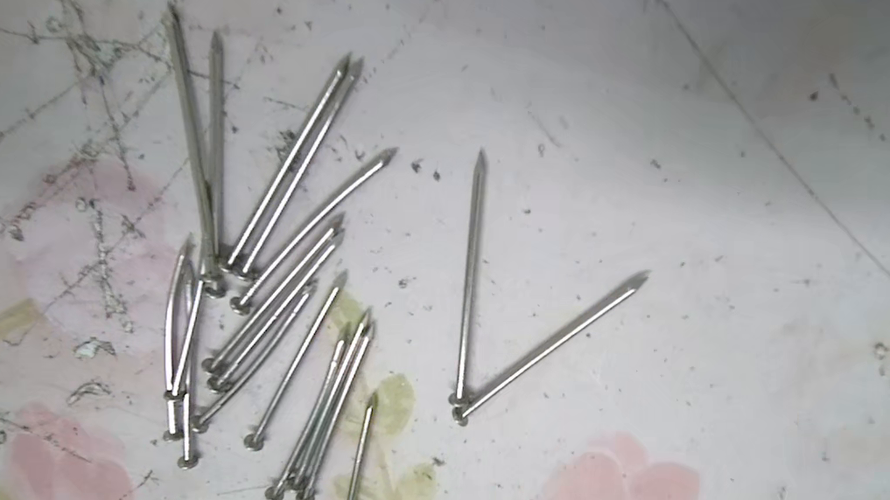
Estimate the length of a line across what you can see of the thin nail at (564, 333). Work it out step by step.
Physical span ≈ 7.6 cm
Endpoints: (455, 418), (645, 271)
Span in pixels = √((645 - 455)² + (418 - 271)²) = 240 px
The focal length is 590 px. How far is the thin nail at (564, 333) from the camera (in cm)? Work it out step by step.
Distance from the camera = focal length × physical span / span in pixels = 590 × 7.6 / 240 = 18.7 cm
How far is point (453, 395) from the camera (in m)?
0.193
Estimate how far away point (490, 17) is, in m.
0.155
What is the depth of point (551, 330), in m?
0.183
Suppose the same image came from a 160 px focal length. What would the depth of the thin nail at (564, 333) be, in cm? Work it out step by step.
Distance from the camera = focal length × physical span / span in pixels = 160 × 7.6 / 240 = 5.1 cm
